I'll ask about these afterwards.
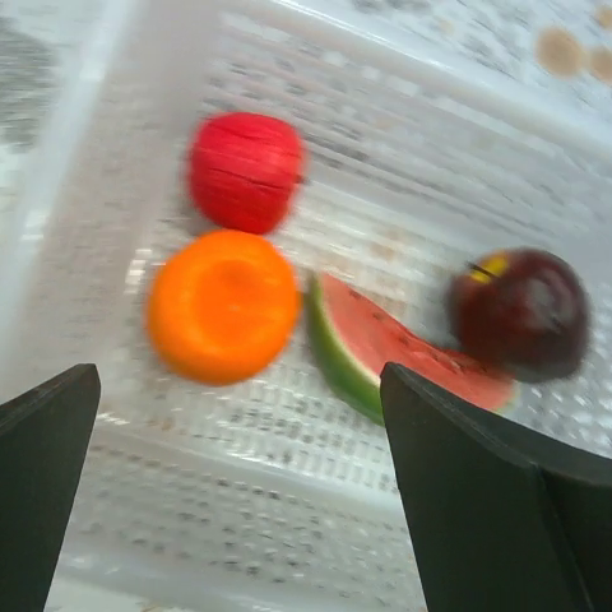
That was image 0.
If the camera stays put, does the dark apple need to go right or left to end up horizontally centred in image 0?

Left

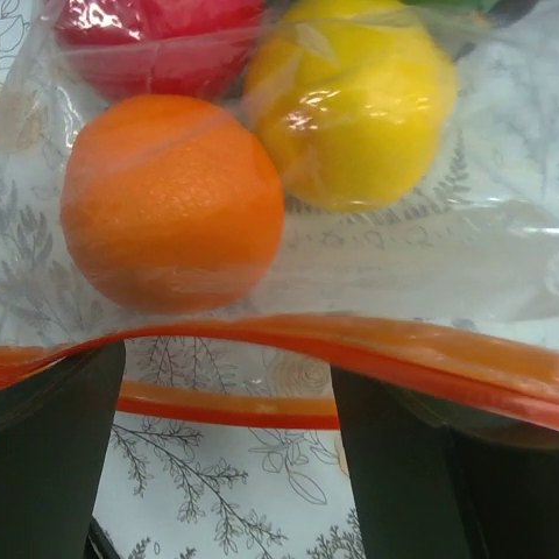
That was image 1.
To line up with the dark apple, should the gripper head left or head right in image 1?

Left

